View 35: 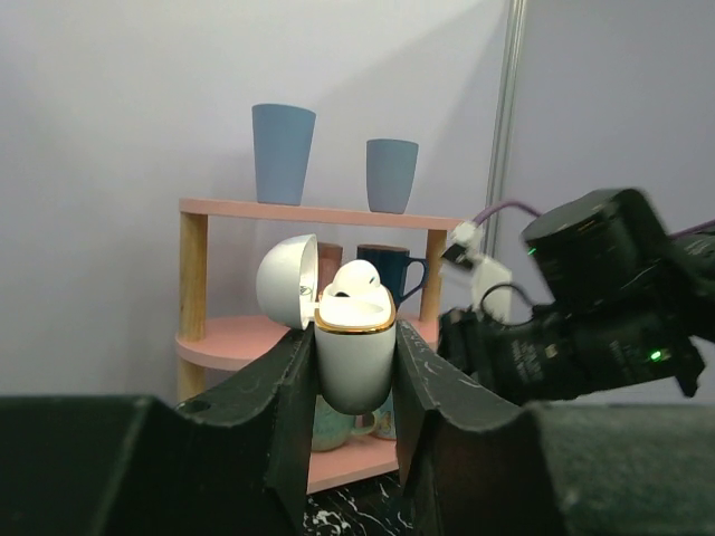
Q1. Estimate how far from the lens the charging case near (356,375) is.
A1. About 11.3 cm.

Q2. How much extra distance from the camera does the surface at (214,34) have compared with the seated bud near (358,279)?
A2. About 52.1 cm.

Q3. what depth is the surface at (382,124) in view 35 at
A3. About 85.9 cm.

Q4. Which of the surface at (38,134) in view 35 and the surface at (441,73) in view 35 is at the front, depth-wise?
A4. The surface at (38,134) in view 35.

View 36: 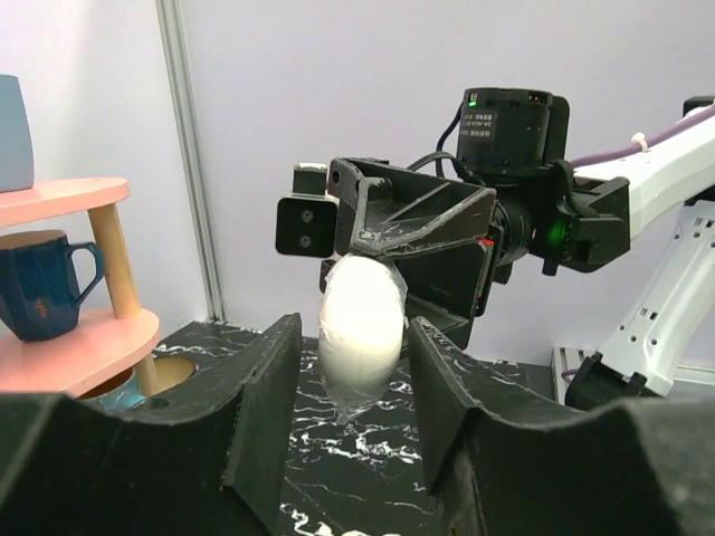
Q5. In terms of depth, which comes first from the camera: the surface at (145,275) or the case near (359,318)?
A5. The case near (359,318).

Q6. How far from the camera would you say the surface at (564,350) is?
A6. About 78.4 cm.

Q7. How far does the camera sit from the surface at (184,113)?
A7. About 87.1 cm.

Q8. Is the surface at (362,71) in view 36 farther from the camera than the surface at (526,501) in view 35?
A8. Yes.

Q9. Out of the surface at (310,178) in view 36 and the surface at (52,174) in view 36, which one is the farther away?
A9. The surface at (52,174) in view 36.

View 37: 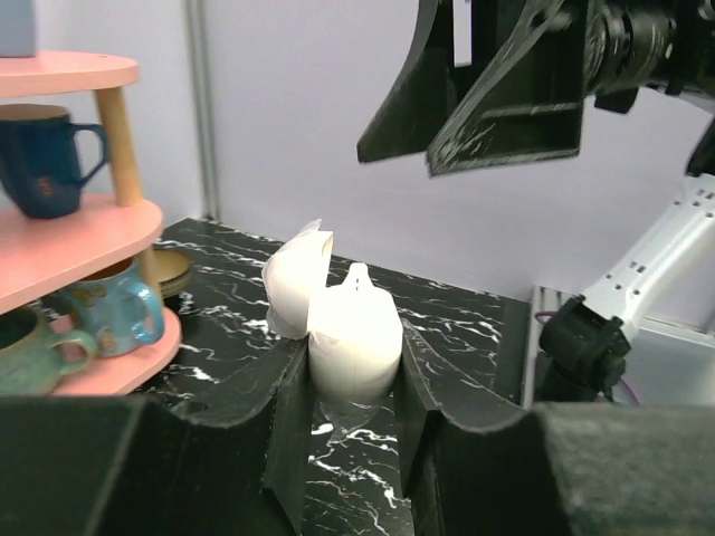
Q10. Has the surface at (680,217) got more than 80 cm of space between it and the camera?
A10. No.

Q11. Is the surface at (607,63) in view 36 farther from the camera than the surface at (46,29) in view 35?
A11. Yes.

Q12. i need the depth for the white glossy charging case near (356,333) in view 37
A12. About 10.4 cm.

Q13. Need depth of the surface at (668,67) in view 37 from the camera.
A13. About 28.3 cm.

